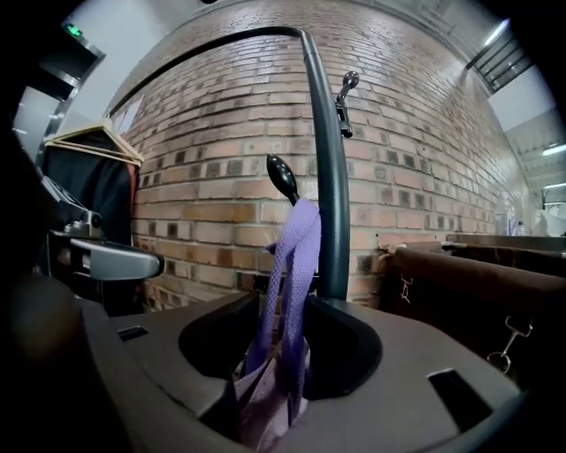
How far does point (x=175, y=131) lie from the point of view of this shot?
about 361 mm
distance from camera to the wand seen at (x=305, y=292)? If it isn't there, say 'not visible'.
not visible
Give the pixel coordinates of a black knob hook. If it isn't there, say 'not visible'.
(x=283, y=177)
